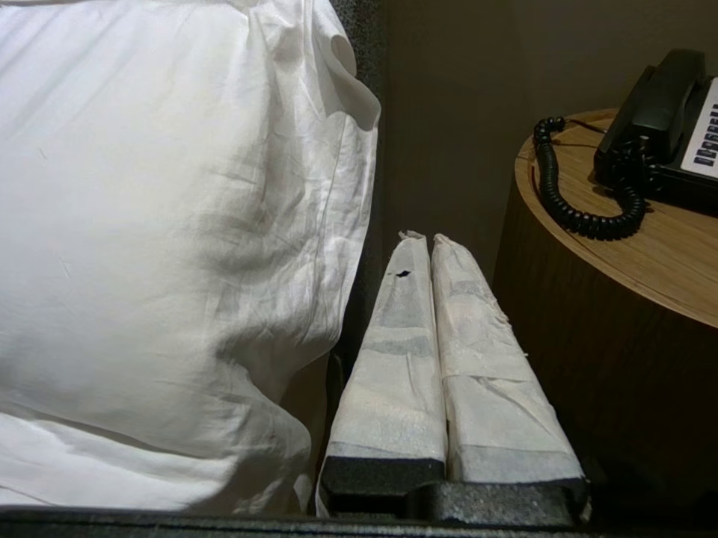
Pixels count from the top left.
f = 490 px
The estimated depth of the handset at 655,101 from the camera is 0.42 m.
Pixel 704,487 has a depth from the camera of 0.36 m.
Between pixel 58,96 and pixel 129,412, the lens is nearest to pixel 129,412.
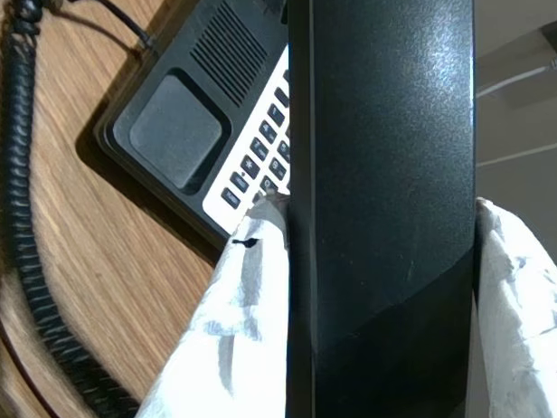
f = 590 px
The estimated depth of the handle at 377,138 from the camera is 0.12 m.
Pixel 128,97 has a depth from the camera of 0.34 m.
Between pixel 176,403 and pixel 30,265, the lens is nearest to pixel 176,403.
